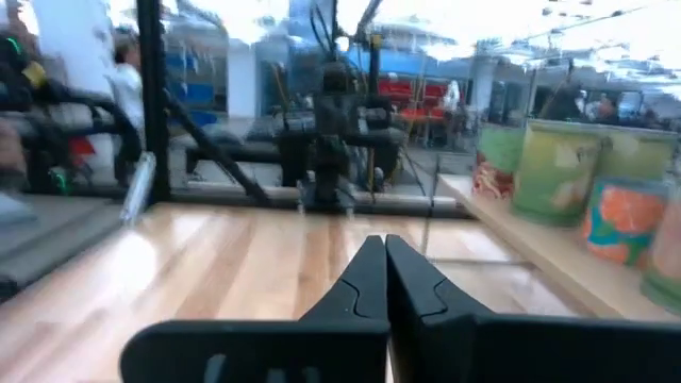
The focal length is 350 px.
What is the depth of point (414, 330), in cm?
6.8
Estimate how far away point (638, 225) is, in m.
0.257
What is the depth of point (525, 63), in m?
3.736
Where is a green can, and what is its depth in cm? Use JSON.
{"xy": [561, 148], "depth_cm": 32.5}
